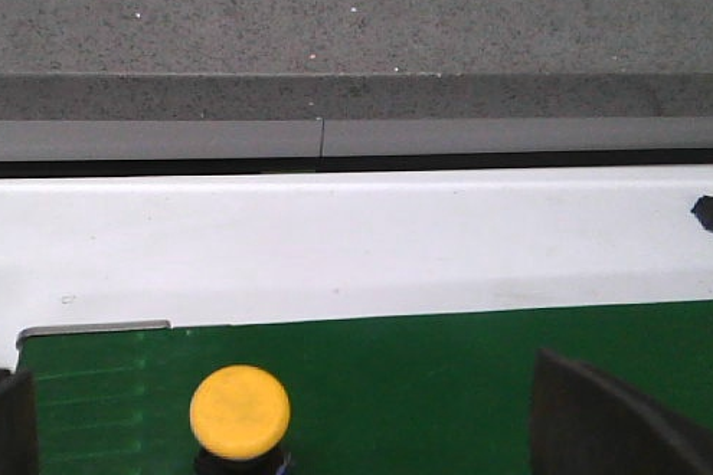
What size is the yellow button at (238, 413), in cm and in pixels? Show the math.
Real size ≈ 3.9 cm
Edges: (190, 413), (290, 413)
Size in pixels = 290 − 190 = 100 px
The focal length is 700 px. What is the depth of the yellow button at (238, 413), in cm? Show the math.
Depth = focal length × real size ÷ size in pixels = 700 × 3.9 ÷ 100 = 27.3 cm
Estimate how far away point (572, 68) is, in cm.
49.1
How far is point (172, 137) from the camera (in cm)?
53.0
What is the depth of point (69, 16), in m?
0.518
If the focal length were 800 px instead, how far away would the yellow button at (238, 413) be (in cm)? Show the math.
Depth = focal length × real size ÷ size in pixels = 800 × 3.9 ÷ 100 = 31.2 cm
